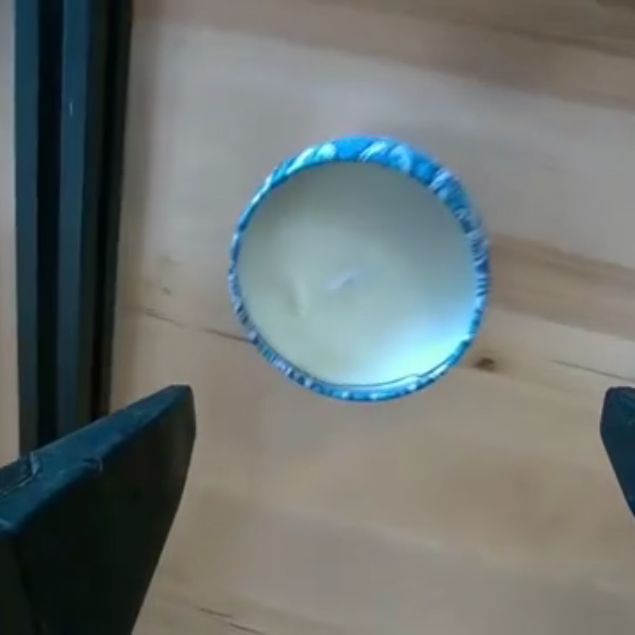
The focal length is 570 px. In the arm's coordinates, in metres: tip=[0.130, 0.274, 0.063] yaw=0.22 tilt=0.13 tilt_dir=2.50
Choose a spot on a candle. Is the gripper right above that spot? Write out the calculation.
Candle: at (357, 267)
Going straight down, the gripper lands at: (398, 374)
Offset right in the picture ≈ -0.010 m
Offset up in the picture ≈ 0.026 m
Picture right, in the arm's axes = (cos(yaw), sin(yaw)) = (cos(0.22), sin(0.22)) = (0.976, 0.218)
Picture up, in the arm's axes = (-sin(yaw), cos(yaw)) = (-0.218, 0.976)
Move = offset right * picture right + offset up * picture up = -0.010 * (0.976, 0.218) + 0.026 * (-0.218, 0.976) = (-0.015, 0.023) m
Target = tip + move = (0.130, 0.274) + (-0.015, 0.023) = (0.115, 0.297) m
Distance to move = sqrt((-0.015)^2 + 0.023^2) = 0.027 m
Lined up (within 0.02 m)? 0.027 >= 0.02, so no
